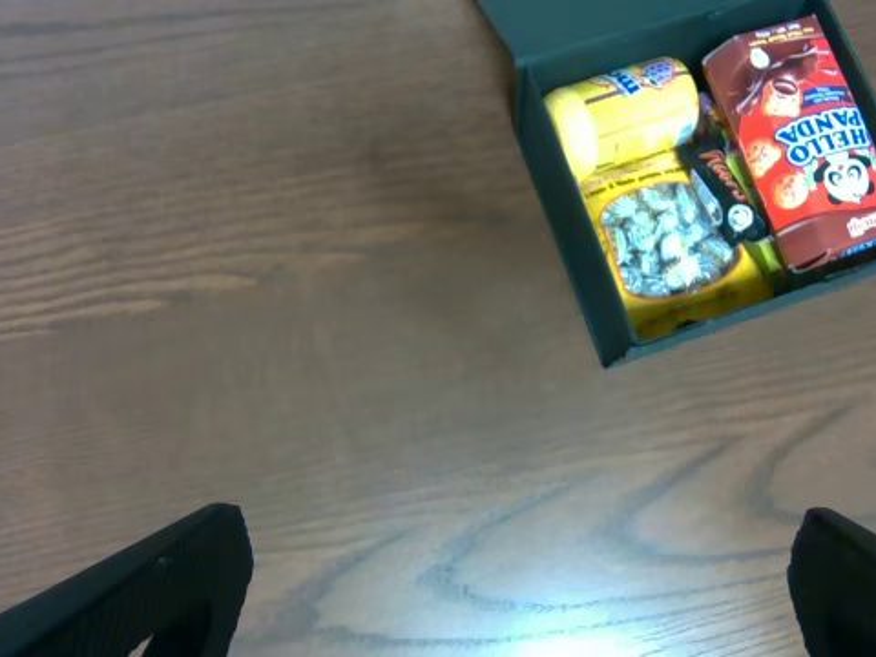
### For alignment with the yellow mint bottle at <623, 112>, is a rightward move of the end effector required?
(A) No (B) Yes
B

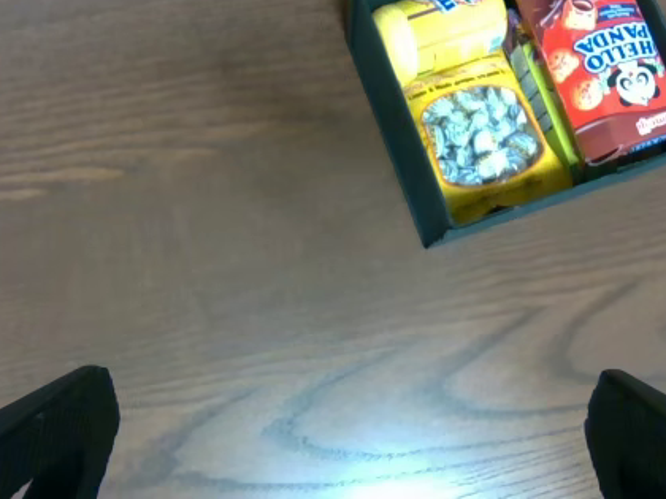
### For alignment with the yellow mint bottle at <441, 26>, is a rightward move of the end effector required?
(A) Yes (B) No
A

